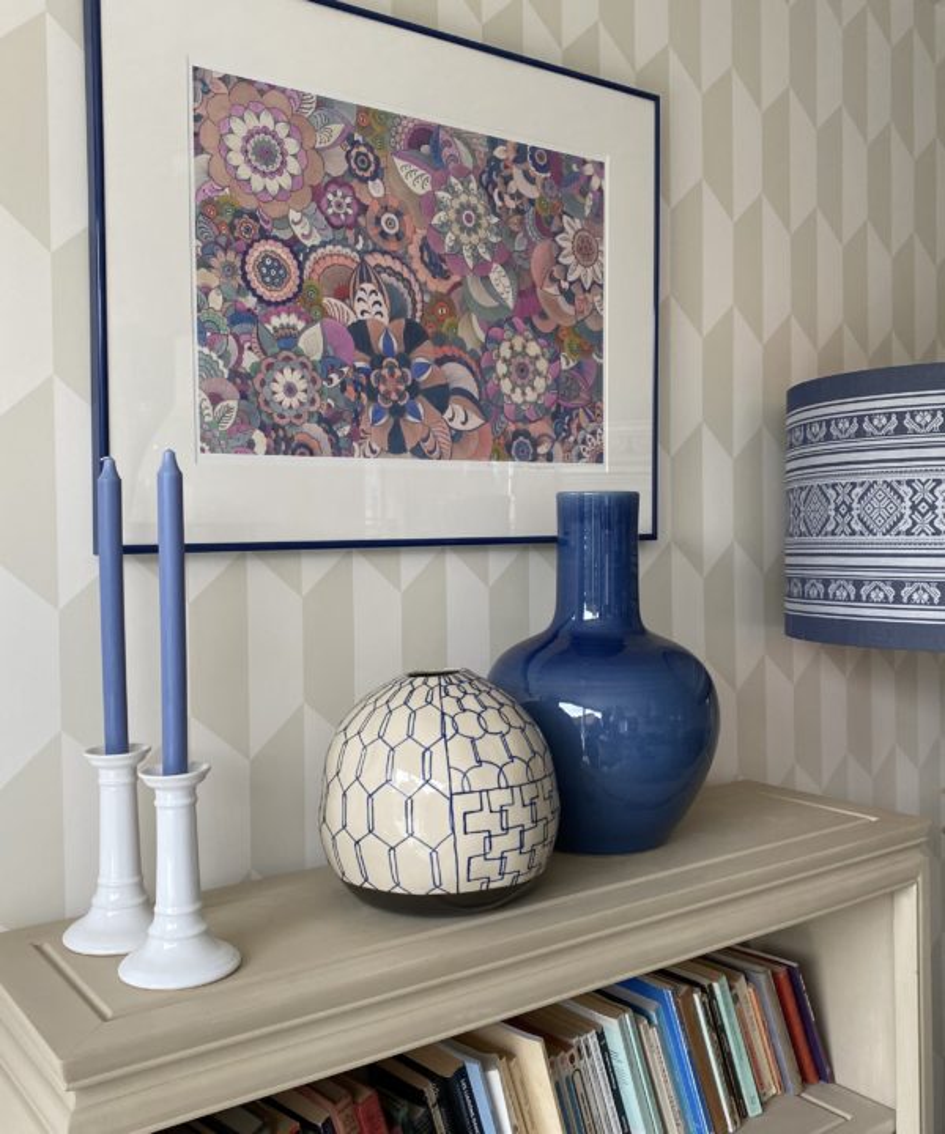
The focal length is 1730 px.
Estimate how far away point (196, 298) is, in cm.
155.4
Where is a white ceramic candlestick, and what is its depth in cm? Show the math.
Position in the image: (177, 896)
Edge pixels: (175, 775), (178, 988)
Size in pixels = sqrt((178 - 175)**2 + (988 - 775)**2) = 213 px
Physical size ~ 16.4 cm
Distance from the camera = focal length * physical size / size in pixels = 1730 * 16.4 / 213 = 133.2 cm
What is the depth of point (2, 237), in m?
1.46
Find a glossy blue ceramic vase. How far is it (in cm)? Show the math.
Position in the image: (613, 690)
Edge pixels: (581, 492), (638, 848)
Size in pixels = sqrt((638 - 581)**2 + (848 - 492)**2) = 361 px
Physical size ~ 33.2 cm
Distance from the camera = focal length * physical size / size in pixels = 1730 * 33.2 / 361 = 159.1 cm
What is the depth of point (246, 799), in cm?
161.2
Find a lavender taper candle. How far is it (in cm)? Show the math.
Position in the image: (174, 616)
Edge pixels: (170, 449), (174, 774)
Size in pixels = sqrt((174 - 170)**2 + (774 - 449)**2) = 325 px
Physical size ~ 25.0 cm
Distance from the camera = focal length * physical size / size in pixels = 1730 * 25.0 / 325 = 133.1 cm
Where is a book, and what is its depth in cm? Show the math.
Position in the image: (726, 1030)
Edge pixels: (700, 959), (758, 1114)
Size in pixels = sqrt((758 - 700)**2 + (1114 - 959)**2) = 165 px
Physical size ~ 16.2 cm
Distance from the camera = focal length * physical size / size in pixels = 1730 * 16.2 / 165 = 169.9 cm
